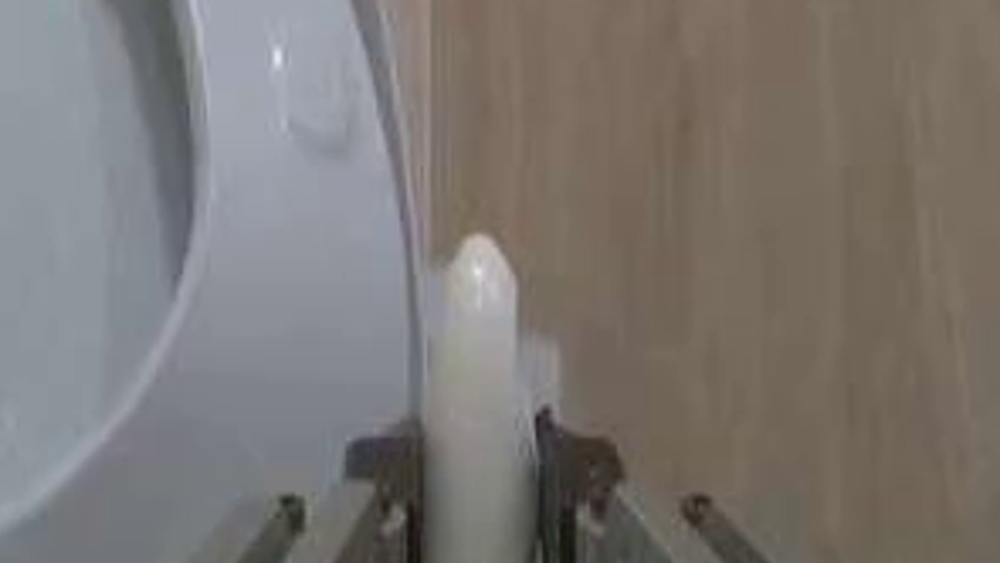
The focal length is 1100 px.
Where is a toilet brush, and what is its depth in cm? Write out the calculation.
Pixel: (469, 378)
Edge pixels: (422, 417), (533, 417)
Size in the image = 533 − 422 = 111 px
True size ≈ 1.9 cm
Distance from the camera = focal length × true size ÷ size in the image = 1100 × 1.9 ÷ 111 = 18.8 cm
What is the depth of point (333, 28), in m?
0.454
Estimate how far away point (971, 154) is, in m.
0.570
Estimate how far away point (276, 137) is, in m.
0.414
